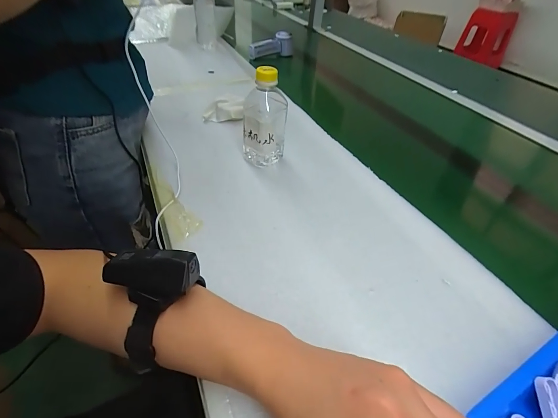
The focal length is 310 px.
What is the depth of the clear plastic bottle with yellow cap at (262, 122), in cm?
46.7
